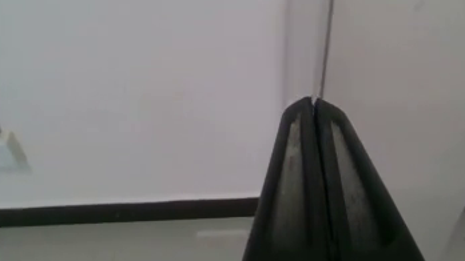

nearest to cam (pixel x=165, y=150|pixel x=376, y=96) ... pixel x=376, y=96
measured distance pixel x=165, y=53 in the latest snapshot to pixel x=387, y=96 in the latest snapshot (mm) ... 418
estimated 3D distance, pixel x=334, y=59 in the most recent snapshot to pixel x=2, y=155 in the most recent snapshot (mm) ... 735
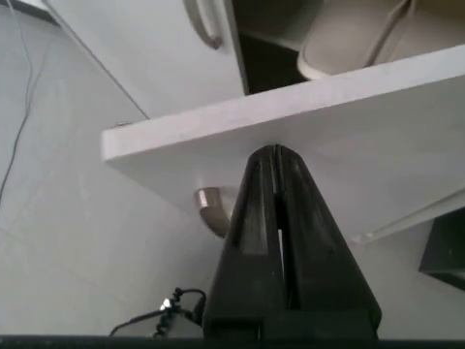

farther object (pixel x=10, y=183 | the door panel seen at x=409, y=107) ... pixel x=10, y=183
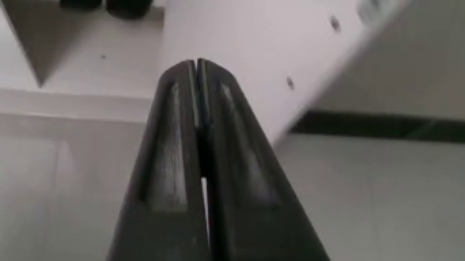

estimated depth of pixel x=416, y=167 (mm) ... 1168
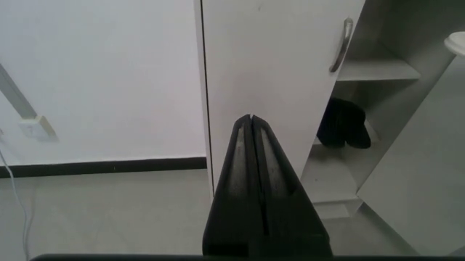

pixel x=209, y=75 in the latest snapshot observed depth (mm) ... 387
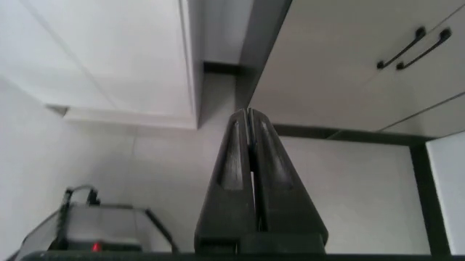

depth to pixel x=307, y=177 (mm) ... 1064
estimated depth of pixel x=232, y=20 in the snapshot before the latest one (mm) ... 332
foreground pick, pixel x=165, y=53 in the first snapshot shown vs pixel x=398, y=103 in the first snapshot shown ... pixel x=398, y=103 in the first snapshot shown
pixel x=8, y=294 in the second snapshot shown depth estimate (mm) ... 1004
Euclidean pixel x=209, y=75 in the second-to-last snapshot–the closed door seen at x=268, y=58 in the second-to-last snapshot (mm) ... 101
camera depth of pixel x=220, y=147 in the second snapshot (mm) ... 179
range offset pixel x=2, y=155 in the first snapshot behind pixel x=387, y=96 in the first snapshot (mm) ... 442
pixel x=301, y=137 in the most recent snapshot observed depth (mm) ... 1124
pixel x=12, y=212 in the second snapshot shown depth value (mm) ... 1072
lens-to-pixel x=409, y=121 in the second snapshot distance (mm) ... 182
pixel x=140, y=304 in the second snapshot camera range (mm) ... 903
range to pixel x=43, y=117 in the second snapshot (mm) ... 1153
